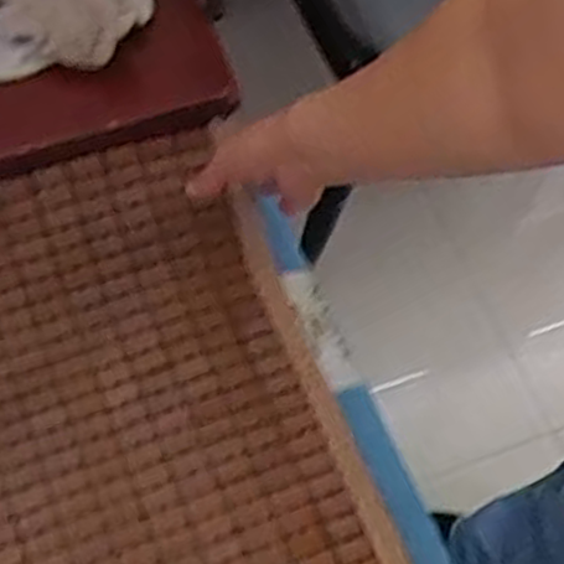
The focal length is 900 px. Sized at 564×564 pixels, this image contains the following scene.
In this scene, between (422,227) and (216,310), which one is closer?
(216,310)

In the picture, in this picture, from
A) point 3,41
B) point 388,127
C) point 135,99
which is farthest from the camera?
point 135,99

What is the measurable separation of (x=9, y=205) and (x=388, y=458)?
15.07 inches

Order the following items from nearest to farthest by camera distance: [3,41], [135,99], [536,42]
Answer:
[536,42] < [3,41] < [135,99]

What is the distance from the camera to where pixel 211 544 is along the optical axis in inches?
27.22

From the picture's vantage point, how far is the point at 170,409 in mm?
735

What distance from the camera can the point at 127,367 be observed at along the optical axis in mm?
745

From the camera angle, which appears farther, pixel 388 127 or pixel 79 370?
pixel 79 370

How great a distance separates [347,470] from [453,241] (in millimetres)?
593

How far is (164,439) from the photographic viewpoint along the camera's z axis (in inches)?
28.56

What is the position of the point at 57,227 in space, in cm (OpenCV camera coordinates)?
(-19.1, -4.6, 75.6)

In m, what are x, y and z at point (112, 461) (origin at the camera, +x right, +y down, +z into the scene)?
(-0.135, 0.142, 0.714)

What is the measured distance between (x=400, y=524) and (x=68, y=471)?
10.55 inches

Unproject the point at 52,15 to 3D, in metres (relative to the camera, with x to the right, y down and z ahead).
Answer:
(-0.187, -0.218, 0.717)

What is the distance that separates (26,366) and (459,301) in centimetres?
72.7

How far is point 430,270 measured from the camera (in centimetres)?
126.1

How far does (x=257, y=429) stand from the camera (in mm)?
734

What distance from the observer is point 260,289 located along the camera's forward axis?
0.785 meters

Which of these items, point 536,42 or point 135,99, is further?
point 135,99

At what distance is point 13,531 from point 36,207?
0.260 meters

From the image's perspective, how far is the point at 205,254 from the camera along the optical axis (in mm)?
782

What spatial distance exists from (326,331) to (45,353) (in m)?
0.245

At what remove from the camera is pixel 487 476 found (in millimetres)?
1206
